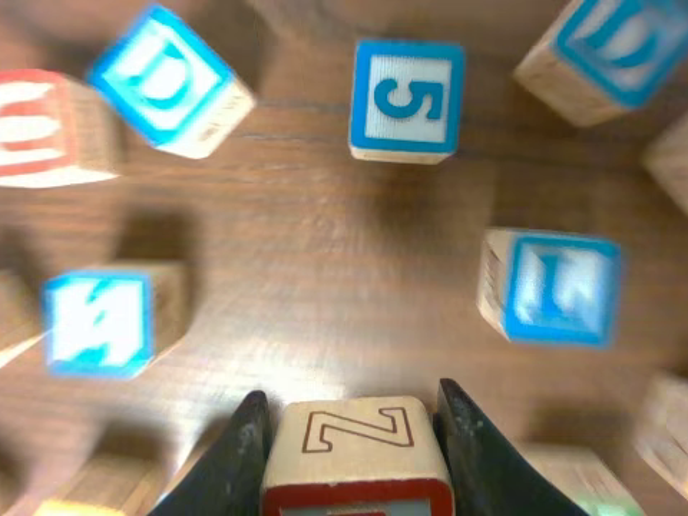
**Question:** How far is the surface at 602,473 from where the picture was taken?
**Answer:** 156 mm

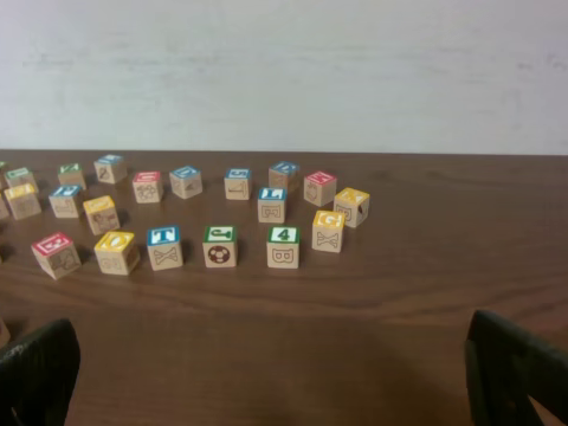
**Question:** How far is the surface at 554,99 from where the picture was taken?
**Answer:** 561 mm

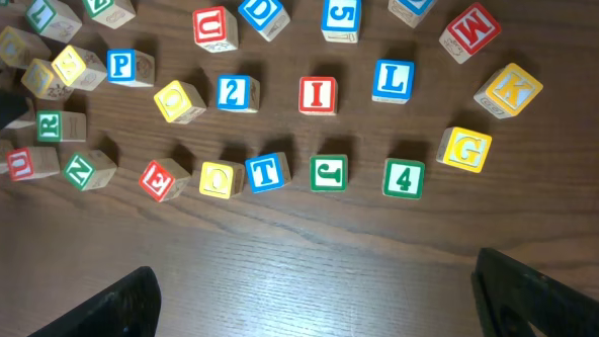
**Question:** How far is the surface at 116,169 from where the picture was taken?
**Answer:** 354 mm

